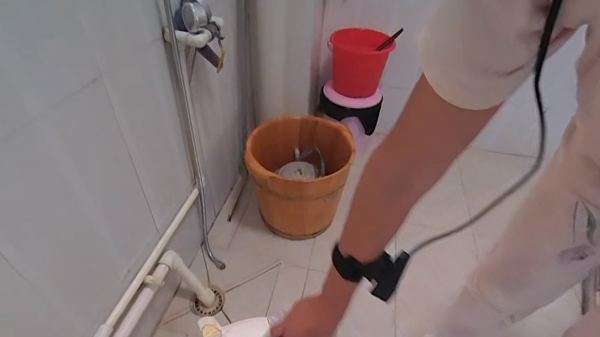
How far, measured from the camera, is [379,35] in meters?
1.489

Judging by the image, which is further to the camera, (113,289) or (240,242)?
(240,242)

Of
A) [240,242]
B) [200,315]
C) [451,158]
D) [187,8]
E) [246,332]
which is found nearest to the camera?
[451,158]

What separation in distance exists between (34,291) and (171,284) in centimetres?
48.6

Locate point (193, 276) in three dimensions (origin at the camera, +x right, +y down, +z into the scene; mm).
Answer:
(-320, 328, 1009)

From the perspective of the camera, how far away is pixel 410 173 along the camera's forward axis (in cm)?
36.6

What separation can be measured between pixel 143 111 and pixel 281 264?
0.646 meters

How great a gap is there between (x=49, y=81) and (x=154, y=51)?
0.812 ft

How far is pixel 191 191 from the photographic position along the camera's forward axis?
1034mm

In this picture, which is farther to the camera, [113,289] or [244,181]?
[244,181]

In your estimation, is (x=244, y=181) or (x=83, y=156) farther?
(x=244, y=181)

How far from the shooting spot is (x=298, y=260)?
3.782 ft

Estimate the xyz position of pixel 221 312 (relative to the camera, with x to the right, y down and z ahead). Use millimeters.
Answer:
(-238, 438, 1012)

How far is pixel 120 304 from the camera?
2.512ft

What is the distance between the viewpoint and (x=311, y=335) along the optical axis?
1.678 feet

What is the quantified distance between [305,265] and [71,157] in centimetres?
75.3

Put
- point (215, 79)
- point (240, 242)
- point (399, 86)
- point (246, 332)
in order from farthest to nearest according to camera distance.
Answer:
point (399, 86) > point (215, 79) > point (240, 242) > point (246, 332)

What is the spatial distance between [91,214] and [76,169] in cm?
13.9

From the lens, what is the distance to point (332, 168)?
4.404 feet

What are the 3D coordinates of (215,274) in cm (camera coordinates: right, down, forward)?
(-27.1, 34.3, 107.7)

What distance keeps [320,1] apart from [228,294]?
3.968 ft

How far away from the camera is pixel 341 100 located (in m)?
1.422

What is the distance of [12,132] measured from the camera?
2.033ft
